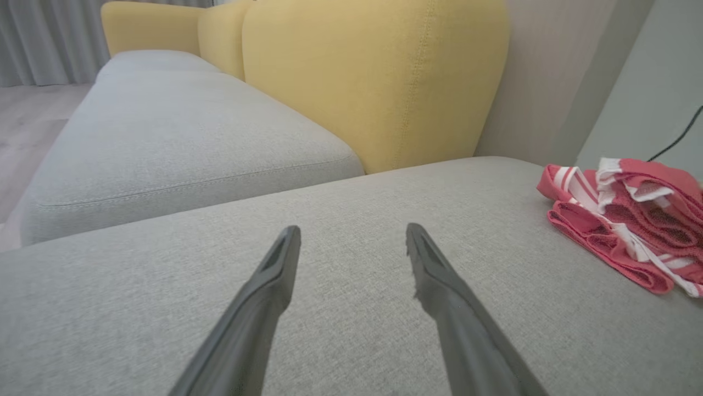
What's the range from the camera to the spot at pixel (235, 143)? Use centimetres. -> 48.2 centimetres.
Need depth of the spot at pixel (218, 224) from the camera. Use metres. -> 0.254 metres.
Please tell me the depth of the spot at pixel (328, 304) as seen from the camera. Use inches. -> 7.0 inches.
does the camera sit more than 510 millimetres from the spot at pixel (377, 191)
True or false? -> False.
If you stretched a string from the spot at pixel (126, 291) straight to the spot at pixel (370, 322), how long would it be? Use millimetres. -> 164 millimetres.
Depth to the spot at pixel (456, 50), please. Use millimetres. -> 497 millimetres.
